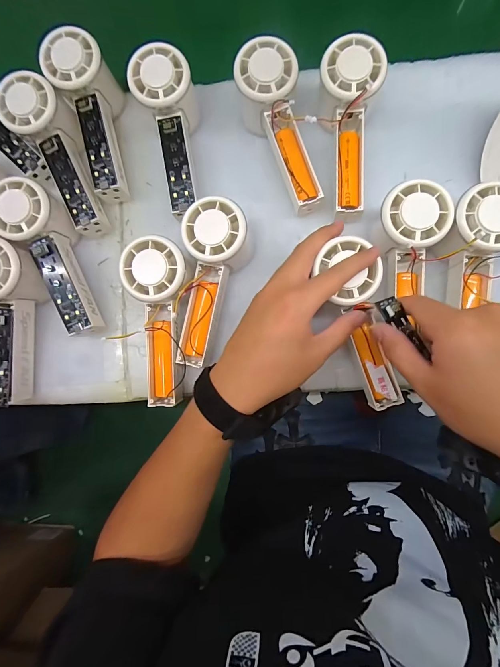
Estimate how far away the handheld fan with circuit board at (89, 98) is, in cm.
32.0
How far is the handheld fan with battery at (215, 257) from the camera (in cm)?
30.7
